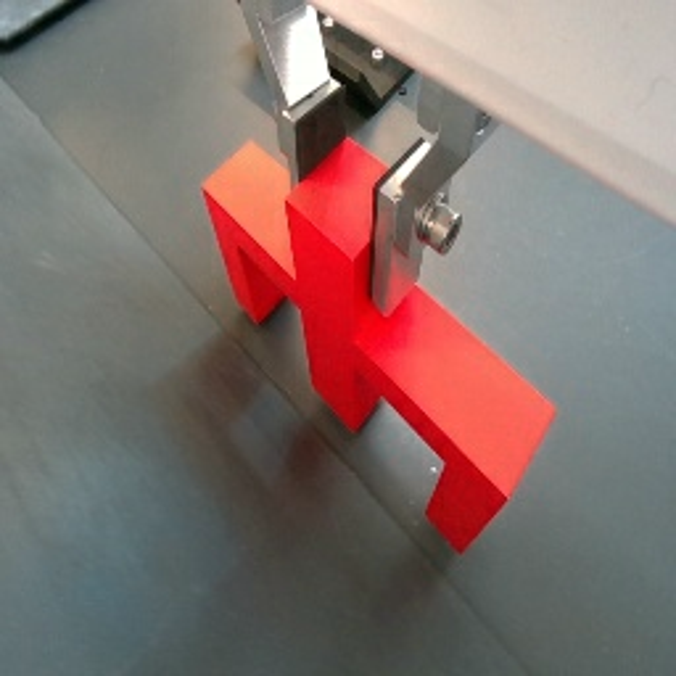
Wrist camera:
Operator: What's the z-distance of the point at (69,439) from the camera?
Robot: Roughly 5 in from the viewpoint.
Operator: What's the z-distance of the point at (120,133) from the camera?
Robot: Roughly 12 in from the viewpoint.
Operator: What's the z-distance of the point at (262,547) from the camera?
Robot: Roughly 6 in from the viewpoint.
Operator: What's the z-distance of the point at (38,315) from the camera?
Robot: Roughly 6 in from the viewpoint.
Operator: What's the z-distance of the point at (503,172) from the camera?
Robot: Roughly 11 in from the viewpoint.
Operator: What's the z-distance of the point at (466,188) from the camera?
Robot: Roughly 11 in from the viewpoint.
